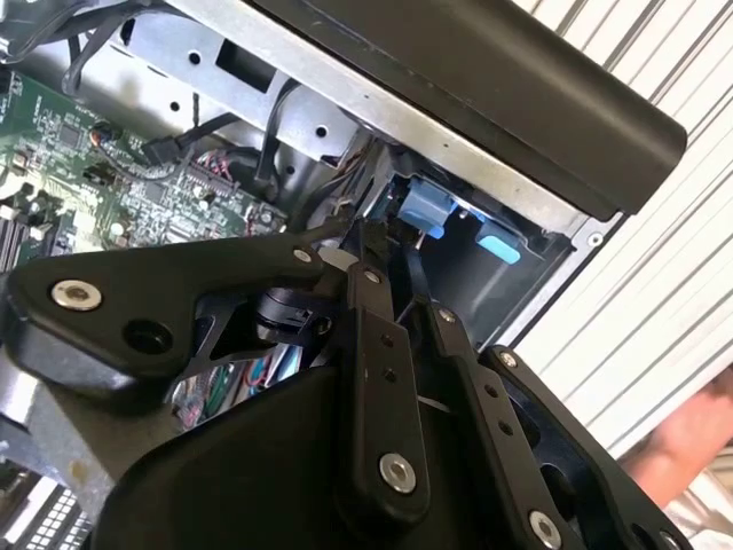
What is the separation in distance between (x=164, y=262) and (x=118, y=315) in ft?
0.057

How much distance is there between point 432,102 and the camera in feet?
0.441

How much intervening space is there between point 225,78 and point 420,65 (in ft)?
0.346

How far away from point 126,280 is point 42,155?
284mm

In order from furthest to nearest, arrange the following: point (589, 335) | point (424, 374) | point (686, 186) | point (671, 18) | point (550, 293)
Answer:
point (589, 335)
point (686, 186)
point (671, 18)
point (550, 293)
point (424, 374)

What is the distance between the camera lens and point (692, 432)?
52.8 centimetres

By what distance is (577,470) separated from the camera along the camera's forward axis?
0.091 meters

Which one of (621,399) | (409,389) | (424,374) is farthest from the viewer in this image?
(621,399)

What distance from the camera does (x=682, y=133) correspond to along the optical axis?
0.468 feet

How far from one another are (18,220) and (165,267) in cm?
28.3

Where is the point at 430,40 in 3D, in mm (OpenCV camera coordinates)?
(18, -65, 126)

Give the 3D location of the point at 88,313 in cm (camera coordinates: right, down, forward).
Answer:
(-4.0, 0.6, 6.5)

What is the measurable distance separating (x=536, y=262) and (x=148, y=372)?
0.493ft

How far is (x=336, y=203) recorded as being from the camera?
0.711 ft

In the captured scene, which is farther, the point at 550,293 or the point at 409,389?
the point at 550,293

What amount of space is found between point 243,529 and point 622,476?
0.076m

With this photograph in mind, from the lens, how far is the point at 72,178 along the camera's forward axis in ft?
0.970

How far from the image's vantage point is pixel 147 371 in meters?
0.063

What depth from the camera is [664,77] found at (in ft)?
0.930

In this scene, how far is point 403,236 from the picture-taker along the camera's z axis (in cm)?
16.2

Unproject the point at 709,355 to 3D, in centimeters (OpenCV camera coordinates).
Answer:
(29.3, 7.0, 38.1)

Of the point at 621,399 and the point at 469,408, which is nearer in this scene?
the point at 469,408

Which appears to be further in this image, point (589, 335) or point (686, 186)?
point (589, 335)
